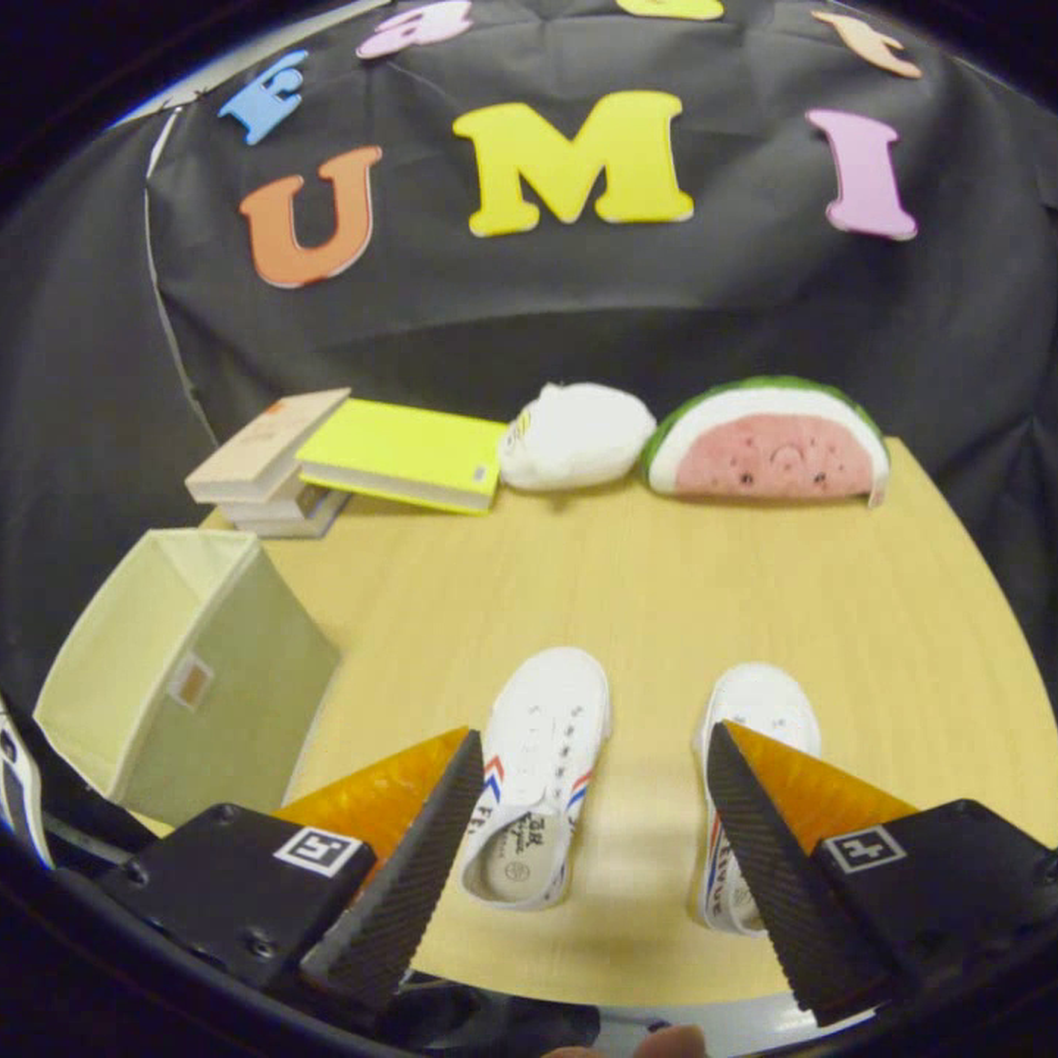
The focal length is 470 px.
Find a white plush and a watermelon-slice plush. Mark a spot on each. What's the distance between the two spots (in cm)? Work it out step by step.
White plush: pixel (576, 437), depth ≈ 51.4 cm
Watermelon-slice plush: pixel (769, 440), depth ≈ 47.1 cm
Offset across the image ≈ 20.6 cm
Depth offset = 51.4 − 47.1 = 4.3 cm
Straight-line distance = √(offset across the image² + depth offset²) = √(20.6² + 4.3²) = 21.0 cm
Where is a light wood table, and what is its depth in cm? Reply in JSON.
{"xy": [908, 631], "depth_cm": 34.8}
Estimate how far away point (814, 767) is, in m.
0.105
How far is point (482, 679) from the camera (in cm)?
36.8
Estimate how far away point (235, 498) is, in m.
0.447
